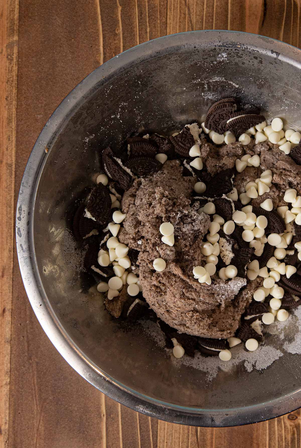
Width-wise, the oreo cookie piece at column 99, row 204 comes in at 20 mm.
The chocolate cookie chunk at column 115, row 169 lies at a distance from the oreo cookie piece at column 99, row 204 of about 33 mm.
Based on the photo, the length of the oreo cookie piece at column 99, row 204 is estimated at 34 mm.
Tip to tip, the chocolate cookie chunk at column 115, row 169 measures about 38 mm.
